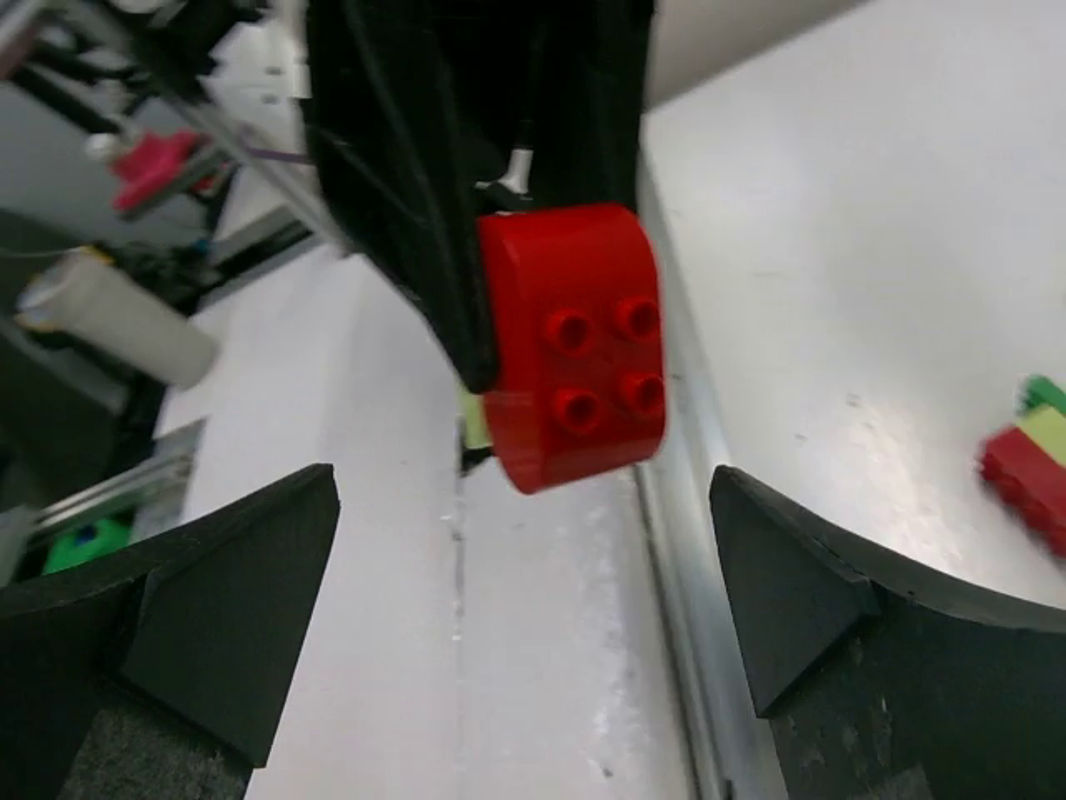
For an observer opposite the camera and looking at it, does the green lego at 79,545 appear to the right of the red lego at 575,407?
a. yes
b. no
a
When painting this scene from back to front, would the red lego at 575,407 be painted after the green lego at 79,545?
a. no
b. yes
b
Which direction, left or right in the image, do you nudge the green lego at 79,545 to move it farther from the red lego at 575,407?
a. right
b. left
b
